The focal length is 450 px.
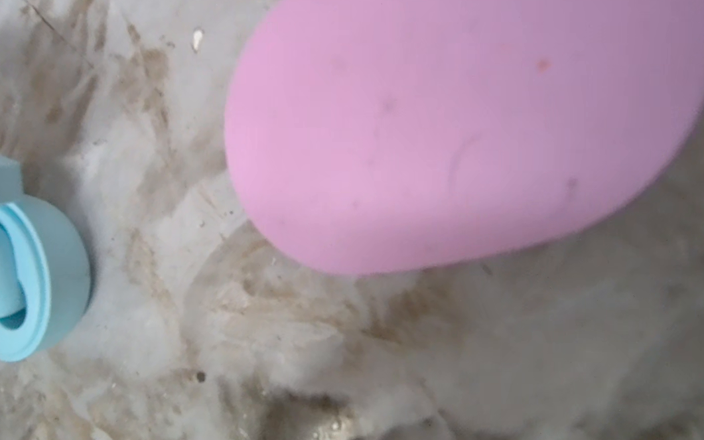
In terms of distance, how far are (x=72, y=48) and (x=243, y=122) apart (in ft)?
0.237

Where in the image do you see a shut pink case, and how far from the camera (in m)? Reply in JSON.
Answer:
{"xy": [472, 73], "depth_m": 0.057}

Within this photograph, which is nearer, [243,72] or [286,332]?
[243,72]

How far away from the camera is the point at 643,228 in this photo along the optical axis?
7.7 cm

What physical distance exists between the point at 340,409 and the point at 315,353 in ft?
0.039

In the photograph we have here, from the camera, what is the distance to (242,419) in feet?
0.328

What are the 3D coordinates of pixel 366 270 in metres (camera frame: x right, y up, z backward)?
(0.002, -0.007, -0.064)

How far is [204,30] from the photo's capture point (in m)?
0.095

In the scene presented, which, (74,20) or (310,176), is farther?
(74,20)

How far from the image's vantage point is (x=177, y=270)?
10.2 cm

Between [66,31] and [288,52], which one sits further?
[66,31]

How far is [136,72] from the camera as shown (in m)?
0.101

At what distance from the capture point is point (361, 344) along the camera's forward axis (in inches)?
3.56

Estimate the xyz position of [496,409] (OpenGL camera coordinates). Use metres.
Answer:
(0.025, -0.032, -0.084)

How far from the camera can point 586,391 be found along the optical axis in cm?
8.0

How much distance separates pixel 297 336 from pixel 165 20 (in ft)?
0.238

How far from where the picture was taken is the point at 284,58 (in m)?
0.064

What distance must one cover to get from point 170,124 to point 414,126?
6.5cm
